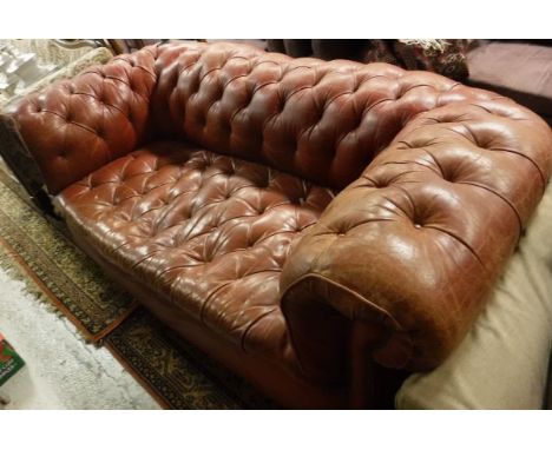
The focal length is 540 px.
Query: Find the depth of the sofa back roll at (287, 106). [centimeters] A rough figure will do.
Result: Around 248 centimeters
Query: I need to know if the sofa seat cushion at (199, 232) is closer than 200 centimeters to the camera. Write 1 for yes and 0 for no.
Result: 0
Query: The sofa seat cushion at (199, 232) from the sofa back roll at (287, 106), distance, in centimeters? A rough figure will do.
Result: Around 70 centimeters
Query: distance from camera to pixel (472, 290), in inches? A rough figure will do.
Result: Around 59 inches
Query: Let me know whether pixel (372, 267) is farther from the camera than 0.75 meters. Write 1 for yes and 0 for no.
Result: 1
